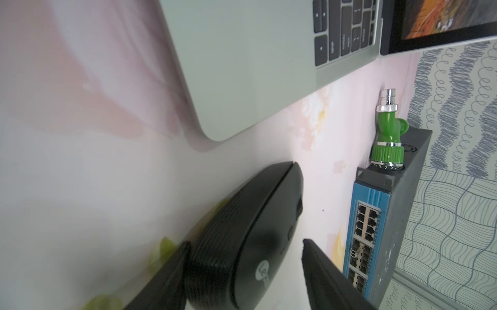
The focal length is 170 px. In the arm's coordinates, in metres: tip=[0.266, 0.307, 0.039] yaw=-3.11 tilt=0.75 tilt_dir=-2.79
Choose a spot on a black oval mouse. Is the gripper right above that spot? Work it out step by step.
Black oval mouse: pixel (242, 227)
Where the gripper would land: (247, 250)
Error right in the picture ≈ -0.007 m
Error up in the picture ≈ 0.019 m
Picture right, in the arm's axes = (cos(yaw), sin(yaw)) = (cos(-3.11), sin(-3.11)) = (-1.000, -0.032)
Picture up, in the arm's axes = (-sin(yaw), cos(yaw)) = (0.032, -1.000)
Move = error right · picture right + error up · picture up = -0.007 · (-1.000, -0.032) + 0.019 · (0.032, -1.000) = (0.008, -0.019) m
New position = tip + move = (0.266, 0.307) + (0.008, -0.019) = (0.274, 0.288) m
Distance to move = √(0.008² + (-0.019)²) = 0.021 m
Lined up (within 0.02 m)? 0.021 ≥ 0.02, so no
